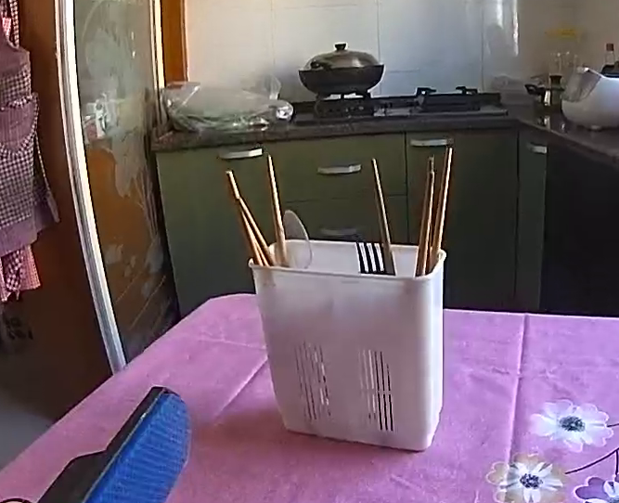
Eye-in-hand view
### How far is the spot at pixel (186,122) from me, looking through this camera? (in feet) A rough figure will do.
7 ft

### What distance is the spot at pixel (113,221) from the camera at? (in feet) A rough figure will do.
5 ft

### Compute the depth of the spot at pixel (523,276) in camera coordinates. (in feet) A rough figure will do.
6 ft

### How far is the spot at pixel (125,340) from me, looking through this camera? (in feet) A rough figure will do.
5 ft

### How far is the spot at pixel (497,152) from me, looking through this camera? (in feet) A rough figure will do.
6 ft

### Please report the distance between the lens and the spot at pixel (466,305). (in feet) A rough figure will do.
7 ft

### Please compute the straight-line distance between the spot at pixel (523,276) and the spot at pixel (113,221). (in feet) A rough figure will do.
5 ft

